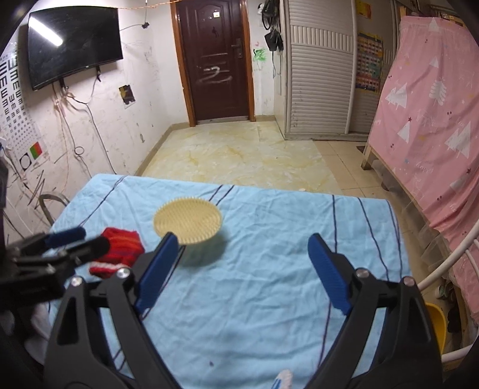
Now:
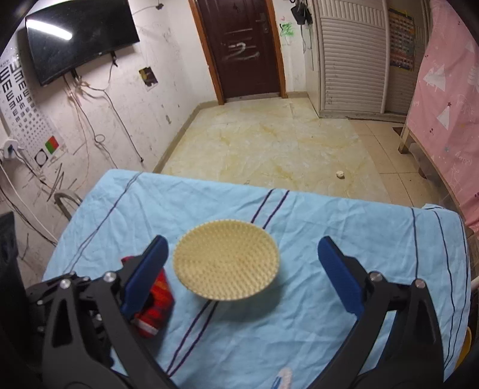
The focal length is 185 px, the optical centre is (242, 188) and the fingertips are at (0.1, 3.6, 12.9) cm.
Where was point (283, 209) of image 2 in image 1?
[229, 196]
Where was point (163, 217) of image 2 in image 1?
[144, 204]
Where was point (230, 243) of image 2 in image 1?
[190, 212]
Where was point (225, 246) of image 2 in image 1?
[188, 213]
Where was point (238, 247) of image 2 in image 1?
[196, 215]
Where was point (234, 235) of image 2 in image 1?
[194, 206]
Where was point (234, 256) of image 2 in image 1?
[194, 220]
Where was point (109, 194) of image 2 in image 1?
[98, 191]
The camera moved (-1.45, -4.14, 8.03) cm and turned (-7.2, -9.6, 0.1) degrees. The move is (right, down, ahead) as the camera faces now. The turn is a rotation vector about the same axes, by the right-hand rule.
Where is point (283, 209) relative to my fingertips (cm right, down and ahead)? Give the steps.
In image 1: (229, 196)
Lens distortion: small
Without the rotation = (229, 196) rotated by (7.2, 9.6, -0.1) degrees = (260, 173)
Shift in y = 173 − 209 = -36 px
Pixels from centre = 173 − 188 = -15 px
Depth = (focal length × move down − pixels from centre × move ahead) ÷ shift = (185 × (-4.14) − (-15) × 8.03) ÷ (-36) = (-765.9 − (-120.45)) ÷ (-36) = -645.45 ÷ (-36) = 17.9 cm
Right of the camera = (x − centre x) × depth ÷ focal length = (283 − 242) × 17.9 ÷ 185 = 4.0 cm
Down from the camera = (y − centre y) × depth ÷ focal length = (209 − 188) × 17.9 ÷ 185 = 2.0 cm
From the fingertips = (right, down, depth) − fingertips = (4.0, 2.0, 17.9) − (0.1, 3.6, 12.9) = (3.9, -1.6, 5.0) cm
Would closing now pinch that exact spot? no
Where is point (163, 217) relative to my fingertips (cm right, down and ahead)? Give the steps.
In image 1: (144, 204)
Lens distortion: significant, but it mostly cancels in the depth
Without the rotation = (144, 204) rotated by (7.2, 9.6, -0.1) degrees = (181, 180)
Shift in y = 180 − 217 = -37 px
Pixels from centre = 180 − 188 = -8 px
Depth = (focal length × move down − pixels from centre × move ahead) ÷ shift = (185 × (-4.14) − (-8) × 8.03) ÷ (-37) = (-765.9 − (-64.24)) ÷ (-37) = -701.66 ÷ (-37) = 19.0 cm
Right of the camera ≈ -8.8 cm
Down from the camera ≈ 3.3 cm
From the fingertips = (right, down, depth) − fingertips = (-8.8, 3.3, 19.0) − (0.1, 3.6, 12.9) = (-8.9, -0.3, 6.1) cm
Would closing now pinch that exact spot? no
